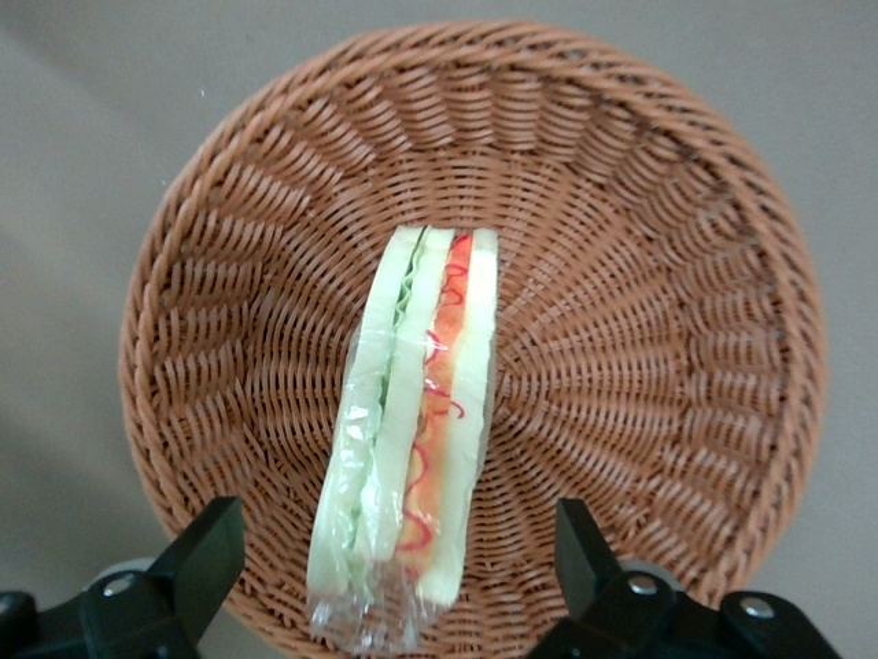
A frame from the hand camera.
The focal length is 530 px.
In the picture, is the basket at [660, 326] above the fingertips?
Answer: Yes.
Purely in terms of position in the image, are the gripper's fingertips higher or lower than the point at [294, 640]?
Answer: The gripper's fingertips are higher in the image.
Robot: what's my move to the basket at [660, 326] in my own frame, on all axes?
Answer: Move 4.6 inches to the right, 1.6 inches up and 3.9 inches forward.
